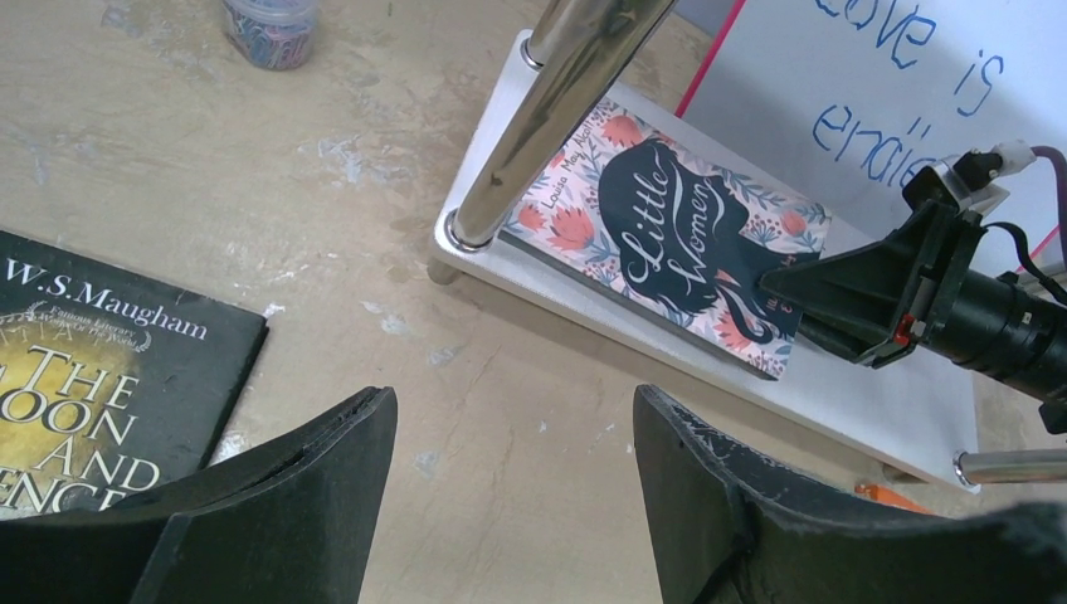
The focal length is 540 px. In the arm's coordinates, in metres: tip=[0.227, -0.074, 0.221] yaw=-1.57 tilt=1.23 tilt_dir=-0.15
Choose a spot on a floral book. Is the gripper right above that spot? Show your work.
Floral book: at (664, 227)
Spot straight below the gripper: (388, 462)
Gap right in the picture ≈ 0.144 m
Gap up in the picture ≈ 0.145 m
Picture right, in the arm's axes = (cos(yaw), sin(yaw)) = (cos(-1.57), sin(-1.57)) = (0.001, -1.000)
Picture up, in the arm's axes = (-sin(yaw), cos(yaw)) = (1.000, 0.001)
Move = gap right × picture right + gap up × picture up = 0.144 × (0.001, -1.000) + 0.145 × (1.000, 0.001) = (0.145, -0.144) m
Target = tip + move = (0.227, -0.074) + (0.145, -0.144) = (0.372, -0.218) m
Length of the move = √(0.145² + (-0.144)²) = 0.204 m
Lined up (within 0.02 m)? 0.204 ≥ 0.02, so no
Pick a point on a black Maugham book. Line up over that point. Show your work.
Black Maugham book: at (127, 352)
Spot straight below the gripper: (388, 462)
Gap right in the picture ≈ -0.142 m
Gap up in the picture ≈ 0.046 m
Picture right, in the arm's axes = (cos(yaw), sin(yaw)) = (cos(-1.57), sin(-1.57)) = (0.001, -1.000)
Picture up, in the arm's axes = (-sin(yaw), cos(yaw)) = (1.000, 0.001)
Move = gap right × picture right + gap up × picture up = -0.142 × (0.001, -1.000) + 0.046 × (1.000, 0.001) = (0.046, 0.142) m
Target = tip + move = (0.227, -0.074) + (0.046, 0.142) = (0.273, 0.068) m
Length of the move = √(0.046² + 0.142²) = 0.149 m
Lined up to begin with (within 0.02 m)? 0.149 ≥ 0.02, so no
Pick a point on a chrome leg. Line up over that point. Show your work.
Chrome leg: at (602, 28)
Spot straight below the gripper: (388, 462)
Gap right in the picture ≈ 0.017 m
Gap up in the picture ≈ 0.117 m
Picture right, in the arm's axes = (cos(yaw), sin(yaw)) = (cos(-1.57), sin(-1.57)) = (0.001, -1.000)
Picture up, in the arm's axes = (-sin(yaw), cos(yaw)) = (1.000, 0.001)
Move = gap right × picture right + gap up × picture up = 0.017 × (0.001, -1.000) + 0.117 × (1.000, 0.001) = (0.117, -0.017) m
Target = tip + move = (0.227, -0.074) + (0.117, -0.017) = (0.344, -0.091) m
Length of the move = √(0.117² + (-0.017)²) = 0.118 m
Lined up to begin with (within 0.02 m)? 0.118 ≥ 0.02, so no
